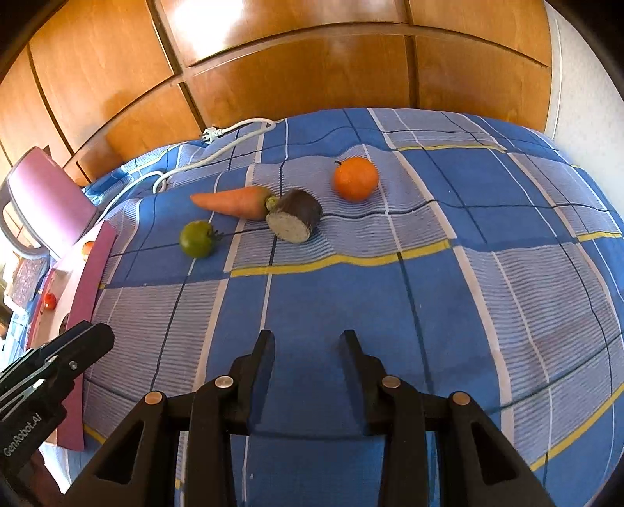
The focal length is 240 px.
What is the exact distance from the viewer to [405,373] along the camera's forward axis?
4.30 inches

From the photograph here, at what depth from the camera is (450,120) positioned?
272 mm

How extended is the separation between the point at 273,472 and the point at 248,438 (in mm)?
24

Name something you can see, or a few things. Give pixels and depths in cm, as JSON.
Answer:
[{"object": "carrot", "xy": [233, 201], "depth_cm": 20.6}]

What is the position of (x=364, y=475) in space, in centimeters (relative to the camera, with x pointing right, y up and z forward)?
(2.7, -9.6, 8.1)

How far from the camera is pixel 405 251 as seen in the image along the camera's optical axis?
157 millimetres

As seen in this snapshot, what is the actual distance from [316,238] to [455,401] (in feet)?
0.478

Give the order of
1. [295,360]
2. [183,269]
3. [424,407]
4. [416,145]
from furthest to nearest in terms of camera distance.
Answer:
[416,145], [183,269], [295,360], [424,407]

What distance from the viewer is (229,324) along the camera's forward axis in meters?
0.152

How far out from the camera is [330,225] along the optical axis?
0.187 m

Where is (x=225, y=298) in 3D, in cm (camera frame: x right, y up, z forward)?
(-5.9, -1.9, 16.6)

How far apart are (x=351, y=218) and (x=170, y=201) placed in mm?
225

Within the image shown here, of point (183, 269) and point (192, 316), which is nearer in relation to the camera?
point (192, 316)

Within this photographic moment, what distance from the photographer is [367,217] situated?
18.5cm

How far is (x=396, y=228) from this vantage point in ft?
0.562

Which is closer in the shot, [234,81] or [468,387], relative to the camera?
[468,387]

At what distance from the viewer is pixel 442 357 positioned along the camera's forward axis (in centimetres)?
10.7

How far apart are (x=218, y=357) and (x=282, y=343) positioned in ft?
0.144
